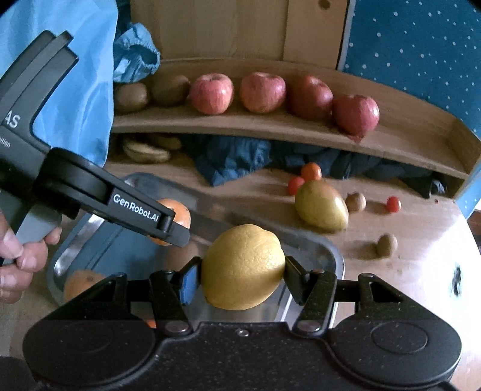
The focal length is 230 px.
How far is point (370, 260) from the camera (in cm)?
23.3
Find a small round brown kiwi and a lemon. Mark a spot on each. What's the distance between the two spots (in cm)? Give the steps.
Small round brown kiwi: at (131, 98), depth ≈ 29.3 cm
Lemon: at (244, 262), depth ≈ 12.0 cm
Difference across the image ≈ 26.5 cm
Depth difference = 29.3 - 12.0 = 17.3 cm
Straight-line distance = sqrt(difference across the image^2 + depth difference^2) = sqrt(26.5^2 + 17.3^2) = 31.6 cm
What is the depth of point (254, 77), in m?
0.273
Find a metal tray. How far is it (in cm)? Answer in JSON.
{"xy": [97, 244], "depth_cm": 23.2}
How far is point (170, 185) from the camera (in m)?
0.281
